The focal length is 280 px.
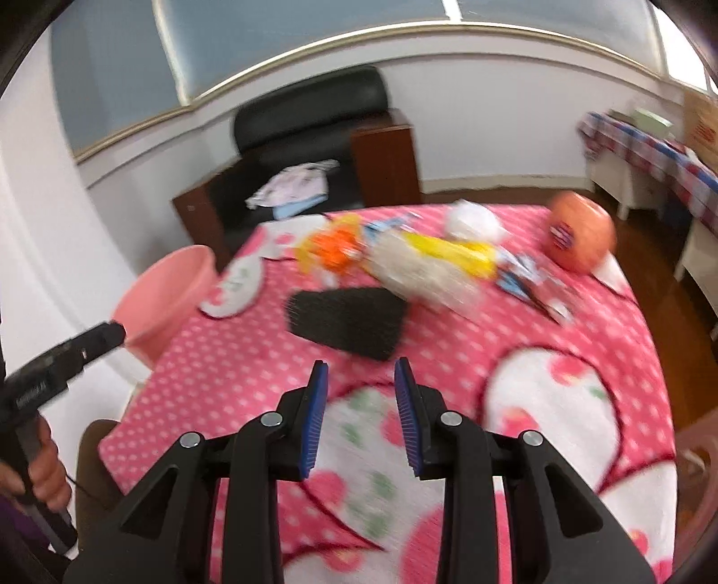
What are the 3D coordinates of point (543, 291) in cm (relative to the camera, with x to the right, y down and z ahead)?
(14.4, -0.4, 18.2)

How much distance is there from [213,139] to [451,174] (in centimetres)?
145.9

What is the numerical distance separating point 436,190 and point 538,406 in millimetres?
1537

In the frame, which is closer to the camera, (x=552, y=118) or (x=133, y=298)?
(x=133, y=298)

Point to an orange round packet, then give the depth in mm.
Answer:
(581, 238), 187 mm

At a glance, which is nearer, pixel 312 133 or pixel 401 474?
pixel 401 474

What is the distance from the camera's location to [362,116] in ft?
3.508

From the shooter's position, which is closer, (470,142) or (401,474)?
(401,474)

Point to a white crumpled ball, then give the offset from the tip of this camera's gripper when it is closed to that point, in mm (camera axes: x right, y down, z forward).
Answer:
(473, 220), offset (109, -109, 114)

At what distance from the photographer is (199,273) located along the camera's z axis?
32.9 centimetres

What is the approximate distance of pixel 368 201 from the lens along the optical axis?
0.808m

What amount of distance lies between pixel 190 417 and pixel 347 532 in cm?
17.3

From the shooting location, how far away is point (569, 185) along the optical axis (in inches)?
49.65

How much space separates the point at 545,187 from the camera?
1.318 meters

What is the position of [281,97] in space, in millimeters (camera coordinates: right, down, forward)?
(-383, -976, 1060)

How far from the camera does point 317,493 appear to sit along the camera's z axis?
0.142m

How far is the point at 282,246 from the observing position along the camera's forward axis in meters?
0.380

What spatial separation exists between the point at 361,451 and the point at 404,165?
0.742m

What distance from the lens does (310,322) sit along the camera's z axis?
223 millimetres
